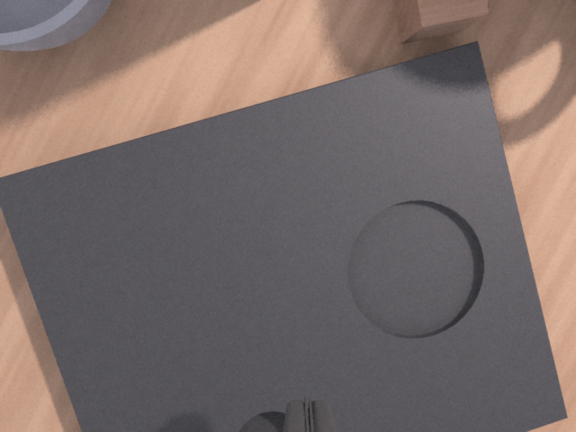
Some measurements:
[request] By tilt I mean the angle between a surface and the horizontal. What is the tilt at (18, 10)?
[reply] 0 degrees.
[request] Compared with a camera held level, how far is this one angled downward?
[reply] 83 degrees.
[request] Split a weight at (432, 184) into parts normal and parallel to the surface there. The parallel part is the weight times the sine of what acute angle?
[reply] 0 degrees.
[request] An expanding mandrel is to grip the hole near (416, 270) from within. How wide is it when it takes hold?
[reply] 5 cm.
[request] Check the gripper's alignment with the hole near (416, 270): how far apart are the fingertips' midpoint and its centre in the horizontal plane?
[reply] 6 cm.
